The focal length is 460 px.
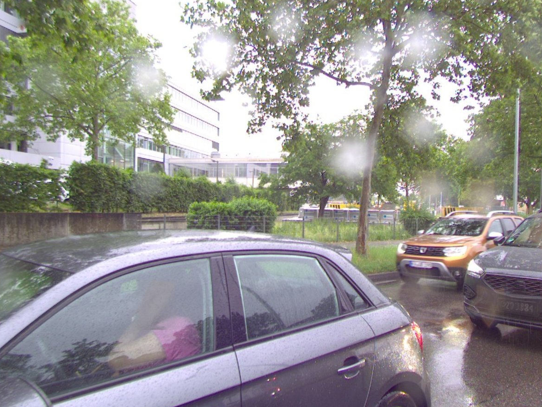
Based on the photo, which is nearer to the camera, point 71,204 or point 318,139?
point 71,204

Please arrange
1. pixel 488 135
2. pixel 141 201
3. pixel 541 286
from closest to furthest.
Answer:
pixel 541 286
pixel 141 201
pixel 488 135

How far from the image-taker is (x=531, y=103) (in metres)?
23.0

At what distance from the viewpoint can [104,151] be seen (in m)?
60.4

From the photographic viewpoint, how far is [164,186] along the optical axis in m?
23.2

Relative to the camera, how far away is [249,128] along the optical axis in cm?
1451

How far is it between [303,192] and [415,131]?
1790 cm

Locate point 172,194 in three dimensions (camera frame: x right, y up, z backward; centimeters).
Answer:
(-514, 44, -2413)

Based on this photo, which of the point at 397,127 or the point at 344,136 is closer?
the point at 397,127

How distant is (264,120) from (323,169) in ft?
65.4

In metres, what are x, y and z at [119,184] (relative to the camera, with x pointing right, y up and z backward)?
(-6.26, 0.75, -19.02)

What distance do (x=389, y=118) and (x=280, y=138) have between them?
3.71 meters

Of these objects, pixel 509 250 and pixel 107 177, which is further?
pixel 107 177

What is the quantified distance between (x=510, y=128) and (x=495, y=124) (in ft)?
5.32

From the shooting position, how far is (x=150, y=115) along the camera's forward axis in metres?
29.1

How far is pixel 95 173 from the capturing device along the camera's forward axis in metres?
17.7

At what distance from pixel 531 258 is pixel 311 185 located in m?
31.1

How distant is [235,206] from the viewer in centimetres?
2156

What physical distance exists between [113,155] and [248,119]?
2184 inches

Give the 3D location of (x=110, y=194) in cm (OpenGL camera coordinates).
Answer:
(-651, 33, -1870)

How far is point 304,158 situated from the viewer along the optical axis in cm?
3350

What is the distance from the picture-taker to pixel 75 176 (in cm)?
1750

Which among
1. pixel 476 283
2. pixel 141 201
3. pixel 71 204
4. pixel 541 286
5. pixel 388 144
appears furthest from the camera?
pixel 141 201
